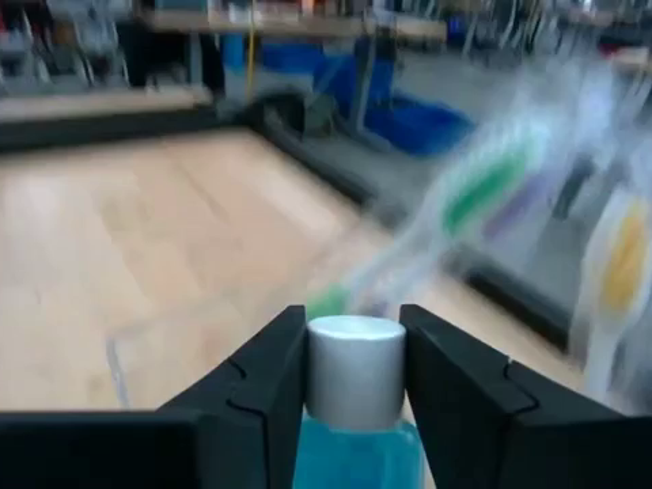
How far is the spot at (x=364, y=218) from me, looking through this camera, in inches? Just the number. 15.8
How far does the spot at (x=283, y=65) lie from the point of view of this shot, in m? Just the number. 3.440
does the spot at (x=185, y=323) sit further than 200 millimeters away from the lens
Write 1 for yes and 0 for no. 1
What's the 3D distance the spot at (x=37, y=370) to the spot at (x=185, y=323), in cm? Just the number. 7.8
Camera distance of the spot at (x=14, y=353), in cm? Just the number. 22.4
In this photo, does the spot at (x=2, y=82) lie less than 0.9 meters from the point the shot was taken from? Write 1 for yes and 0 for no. 0
